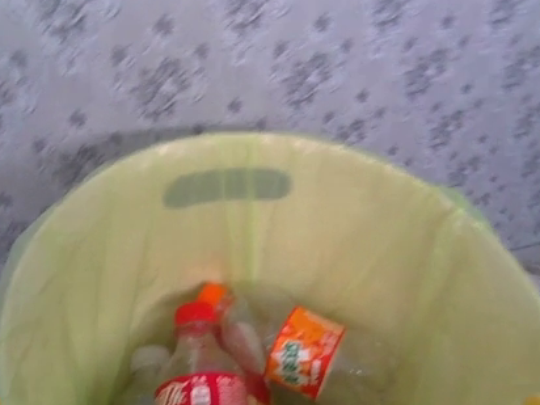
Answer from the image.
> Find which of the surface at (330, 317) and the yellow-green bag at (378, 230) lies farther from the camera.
the surface at (330, 317)
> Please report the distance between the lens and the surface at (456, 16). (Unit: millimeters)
423 mm
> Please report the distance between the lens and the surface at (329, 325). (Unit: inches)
14.6 in
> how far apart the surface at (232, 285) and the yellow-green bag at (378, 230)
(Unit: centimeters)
12.9 cm
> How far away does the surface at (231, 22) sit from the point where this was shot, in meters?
0.349 m
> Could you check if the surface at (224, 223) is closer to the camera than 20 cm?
no
